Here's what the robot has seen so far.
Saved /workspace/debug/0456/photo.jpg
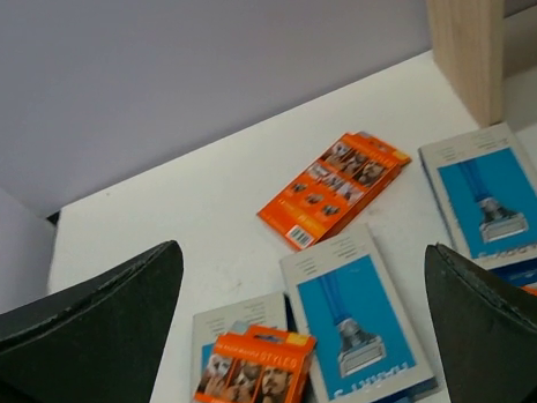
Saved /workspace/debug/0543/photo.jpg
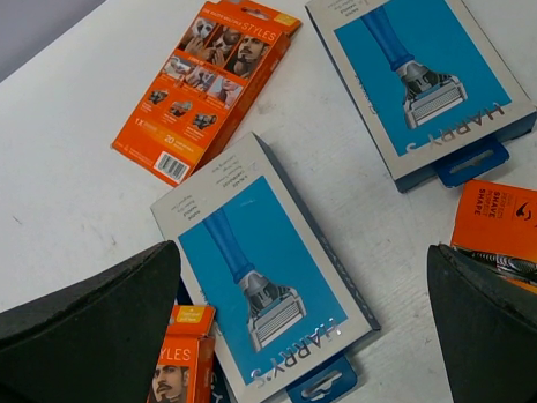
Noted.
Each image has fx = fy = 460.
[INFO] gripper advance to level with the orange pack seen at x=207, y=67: 281 millimeters
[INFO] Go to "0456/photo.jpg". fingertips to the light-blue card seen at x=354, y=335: 329 millimeters
